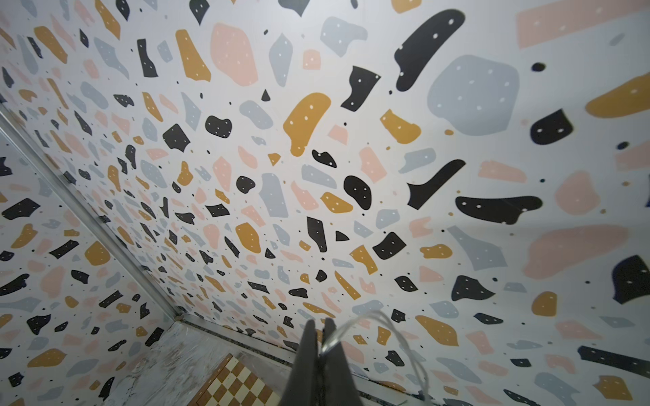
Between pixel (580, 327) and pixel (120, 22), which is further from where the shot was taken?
pixel (120, 22)
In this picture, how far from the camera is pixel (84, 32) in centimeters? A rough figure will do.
32
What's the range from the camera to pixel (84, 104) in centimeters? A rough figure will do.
40
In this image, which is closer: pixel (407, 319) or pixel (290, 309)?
pixel (407, 319)
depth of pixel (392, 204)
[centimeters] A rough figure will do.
25
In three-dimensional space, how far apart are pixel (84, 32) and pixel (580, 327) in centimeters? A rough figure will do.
68
